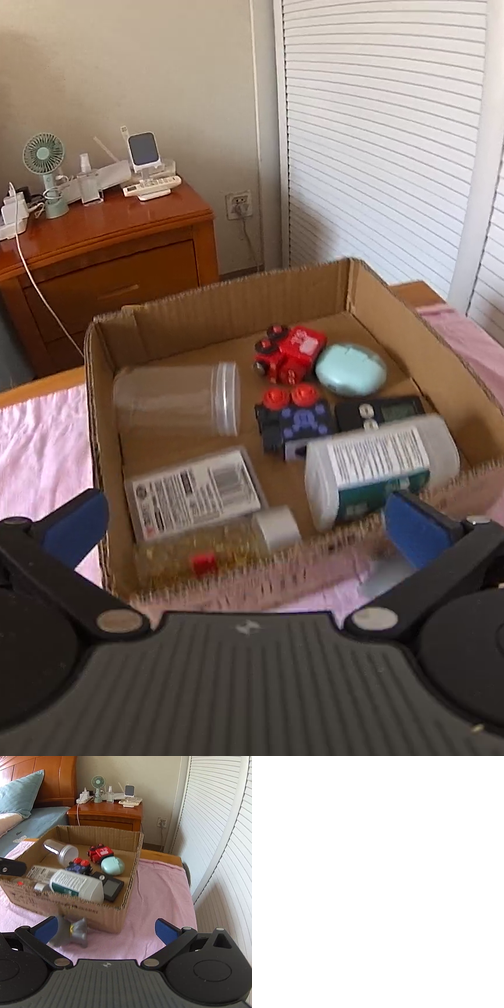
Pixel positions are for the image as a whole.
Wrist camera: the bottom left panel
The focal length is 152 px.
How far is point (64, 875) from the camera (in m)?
0.245
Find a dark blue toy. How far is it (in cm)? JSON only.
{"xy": [78, 866], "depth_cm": 30.8}
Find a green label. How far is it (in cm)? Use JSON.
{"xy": [77, 884], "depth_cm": 23.1}
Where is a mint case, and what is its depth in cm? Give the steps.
Pixel: (112, 865)
Edges: (101, 862), (124, 869)
Span in pixels = sqrt((124 - 101)**2 + (869 - 862)**2) = 24 px
True span ~ 5.4 cm
Depth = focal length * true span / span in pixels = 152 * 5.4 / 24 = 34.2 cm
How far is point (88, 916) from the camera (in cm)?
22.7
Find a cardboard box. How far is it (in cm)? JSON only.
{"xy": [75, 909], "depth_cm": 22.2}
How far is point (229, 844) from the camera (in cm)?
36.8
